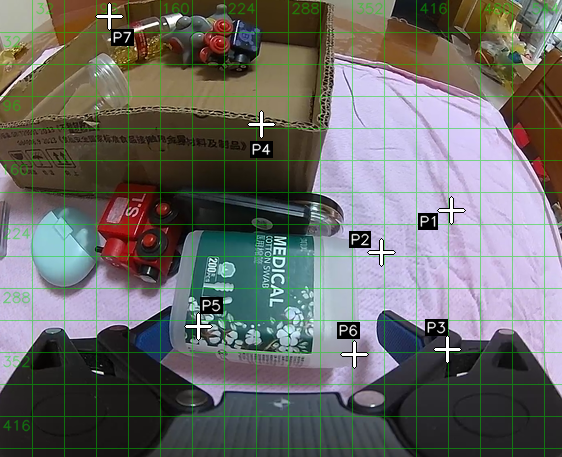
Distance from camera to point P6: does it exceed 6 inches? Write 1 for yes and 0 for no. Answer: 0
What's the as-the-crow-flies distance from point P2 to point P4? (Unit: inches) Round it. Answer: 4 inches
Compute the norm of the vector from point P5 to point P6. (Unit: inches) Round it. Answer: 3 inches
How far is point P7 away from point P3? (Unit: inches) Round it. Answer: 16 inches
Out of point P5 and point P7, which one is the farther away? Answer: point P7
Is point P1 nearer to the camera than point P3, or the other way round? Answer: point P3
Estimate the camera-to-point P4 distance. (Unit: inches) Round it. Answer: 5 inches
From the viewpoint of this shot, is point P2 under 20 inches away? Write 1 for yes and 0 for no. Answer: 1
